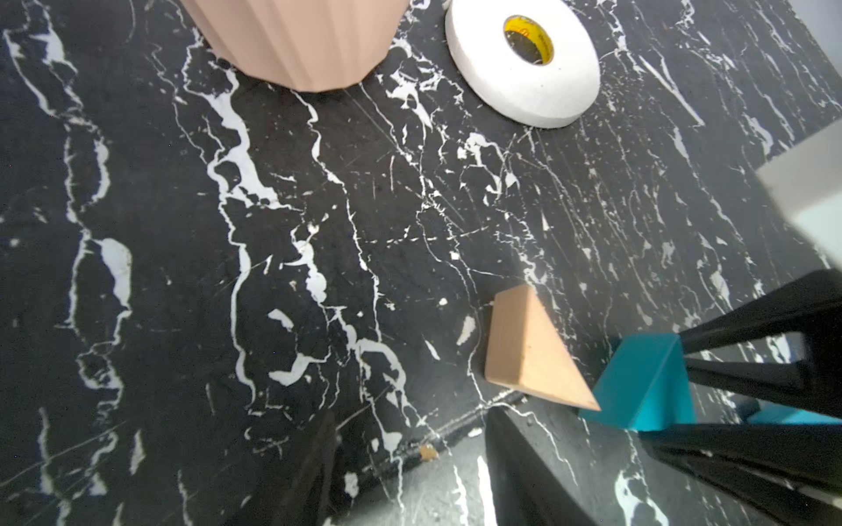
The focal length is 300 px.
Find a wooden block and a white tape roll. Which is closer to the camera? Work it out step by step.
Wooden block: pixel (530, 364), depth: about 11.9 cm
White tape roll: pixel (501, 33), depth: about 19.8 cm
Compare the depths: 11.9 < 19.8
Answer: wooden block
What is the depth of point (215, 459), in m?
0.107
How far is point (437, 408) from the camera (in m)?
0.134
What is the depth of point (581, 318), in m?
0.168
